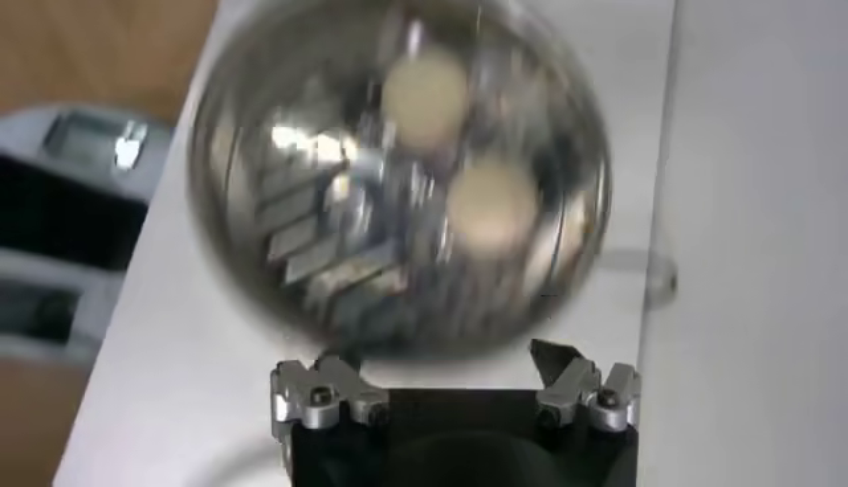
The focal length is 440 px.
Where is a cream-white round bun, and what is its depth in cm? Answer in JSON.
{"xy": [425, 86], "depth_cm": 36.5}
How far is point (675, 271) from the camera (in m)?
0.552
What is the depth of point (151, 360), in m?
0.450
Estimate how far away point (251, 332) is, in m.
0.469
